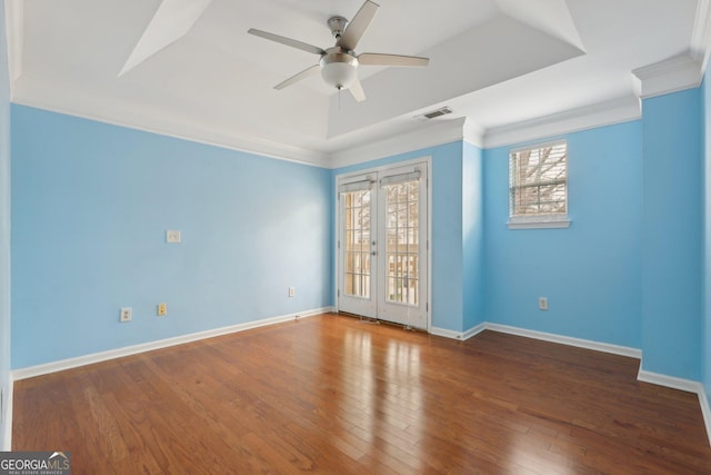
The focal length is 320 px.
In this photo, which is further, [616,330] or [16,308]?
[616,330]

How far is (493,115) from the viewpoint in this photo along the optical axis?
3.62 metres

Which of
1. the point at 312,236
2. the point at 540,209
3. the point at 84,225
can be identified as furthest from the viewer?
the point at 312,236

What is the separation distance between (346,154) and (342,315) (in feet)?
8.22

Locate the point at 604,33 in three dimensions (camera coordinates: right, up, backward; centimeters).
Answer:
(172, 140, -222)

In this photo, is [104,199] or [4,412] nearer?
[4,412]

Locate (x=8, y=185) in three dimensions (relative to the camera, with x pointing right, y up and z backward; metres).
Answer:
(-2.39, 0.36, -2.21)

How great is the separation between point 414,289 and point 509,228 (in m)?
1.40

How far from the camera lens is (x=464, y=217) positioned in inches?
150

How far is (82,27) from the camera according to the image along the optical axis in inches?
93.0

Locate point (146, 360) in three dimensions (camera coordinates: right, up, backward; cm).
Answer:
(-201, -118, -308)

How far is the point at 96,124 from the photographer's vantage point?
306cm

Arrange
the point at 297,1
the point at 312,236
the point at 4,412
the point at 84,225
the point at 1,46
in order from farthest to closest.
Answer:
the point at 312,236
the point at 84,225
the point at 297,1
the point at 4,412
the point at 1,46

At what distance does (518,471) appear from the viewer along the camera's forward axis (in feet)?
5.41

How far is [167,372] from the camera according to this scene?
2.84 m

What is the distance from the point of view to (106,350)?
3.08m

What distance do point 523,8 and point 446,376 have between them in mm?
2953

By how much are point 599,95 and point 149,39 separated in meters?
4.00

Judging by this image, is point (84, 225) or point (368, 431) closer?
point (368, 431)

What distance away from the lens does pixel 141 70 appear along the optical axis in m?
2.90

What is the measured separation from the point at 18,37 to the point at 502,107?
4.12 meters

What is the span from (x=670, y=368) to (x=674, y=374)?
4 cm

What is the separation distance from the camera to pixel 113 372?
282 cm
